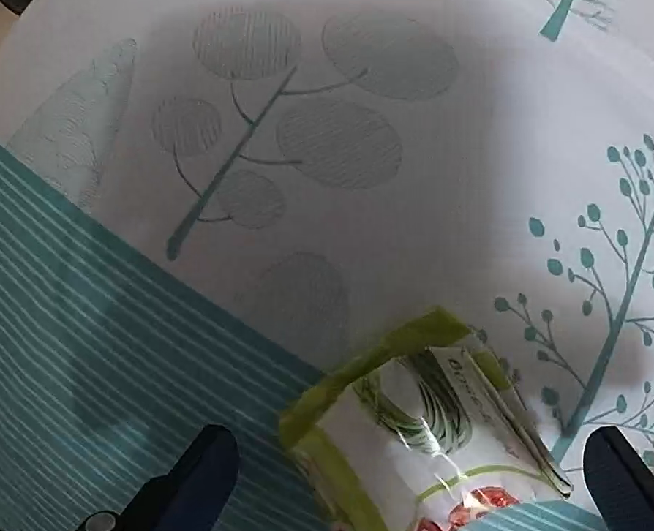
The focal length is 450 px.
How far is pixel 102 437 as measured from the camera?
11.3 cm

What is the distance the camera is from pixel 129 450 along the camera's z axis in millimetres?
112

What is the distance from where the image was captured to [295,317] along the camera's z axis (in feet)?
0.375

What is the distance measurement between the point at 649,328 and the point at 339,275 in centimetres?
9.4

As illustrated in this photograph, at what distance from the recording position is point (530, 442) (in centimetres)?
10.1

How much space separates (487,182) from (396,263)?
0.034 m

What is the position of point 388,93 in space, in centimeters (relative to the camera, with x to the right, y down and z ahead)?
(1.6, -4.9, 12.0)

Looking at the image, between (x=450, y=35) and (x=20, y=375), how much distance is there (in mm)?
169

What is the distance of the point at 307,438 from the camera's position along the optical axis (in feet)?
0.310

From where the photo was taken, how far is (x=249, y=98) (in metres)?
0.122

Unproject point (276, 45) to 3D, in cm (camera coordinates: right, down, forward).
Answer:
(-1.7, -6.6, 12.4)

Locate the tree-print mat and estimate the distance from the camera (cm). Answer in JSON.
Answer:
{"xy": [408, 107], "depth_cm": 11.9}

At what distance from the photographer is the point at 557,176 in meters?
0.115

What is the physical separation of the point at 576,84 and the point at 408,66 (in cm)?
5.4

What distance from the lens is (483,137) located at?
0.117m
